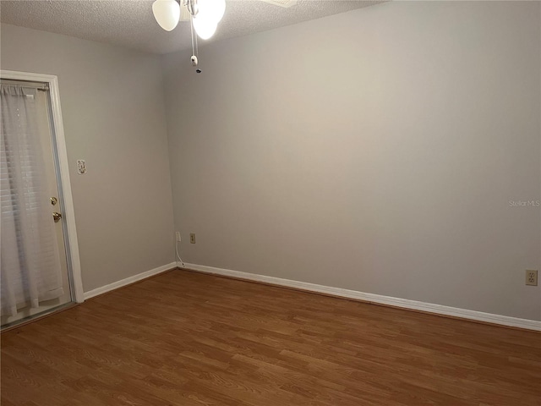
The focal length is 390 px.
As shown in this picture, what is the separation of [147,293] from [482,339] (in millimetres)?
3004

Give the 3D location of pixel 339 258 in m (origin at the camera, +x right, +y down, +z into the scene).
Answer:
(0.64, 0.51, 3.64)

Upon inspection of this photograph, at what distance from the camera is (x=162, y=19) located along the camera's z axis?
2230mm

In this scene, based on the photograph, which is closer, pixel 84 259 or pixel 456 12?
pixel 456 12

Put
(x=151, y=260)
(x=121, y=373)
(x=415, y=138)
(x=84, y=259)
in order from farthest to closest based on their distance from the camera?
(x=151, y=260), (x=84, y=259), (x=415, y=138), (x=121, y=373)

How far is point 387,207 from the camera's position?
332 centimetres

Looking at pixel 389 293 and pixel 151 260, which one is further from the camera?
pixel 151 260

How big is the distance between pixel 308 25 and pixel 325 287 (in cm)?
240

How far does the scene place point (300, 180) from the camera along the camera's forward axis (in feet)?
12.3

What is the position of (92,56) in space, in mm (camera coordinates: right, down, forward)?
(-1747, -1440, 3861)

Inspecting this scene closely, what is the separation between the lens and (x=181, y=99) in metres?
4.43

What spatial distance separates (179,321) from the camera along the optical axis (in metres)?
3.31

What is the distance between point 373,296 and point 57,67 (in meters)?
3.53

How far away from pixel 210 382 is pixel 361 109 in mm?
2386

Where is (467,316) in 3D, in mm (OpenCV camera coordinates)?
(1549, 892, 3086)

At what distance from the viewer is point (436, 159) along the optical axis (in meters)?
3.05

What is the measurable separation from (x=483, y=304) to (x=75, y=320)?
3349 millimetres

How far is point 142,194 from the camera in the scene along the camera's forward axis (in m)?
4.41

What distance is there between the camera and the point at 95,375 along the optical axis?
254 cm

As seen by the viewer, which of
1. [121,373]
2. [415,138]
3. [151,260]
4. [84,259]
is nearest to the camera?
[121,373]

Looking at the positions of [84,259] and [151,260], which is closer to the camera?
[84,259]

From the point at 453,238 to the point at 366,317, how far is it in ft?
3.05

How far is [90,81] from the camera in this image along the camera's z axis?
12.7 ft
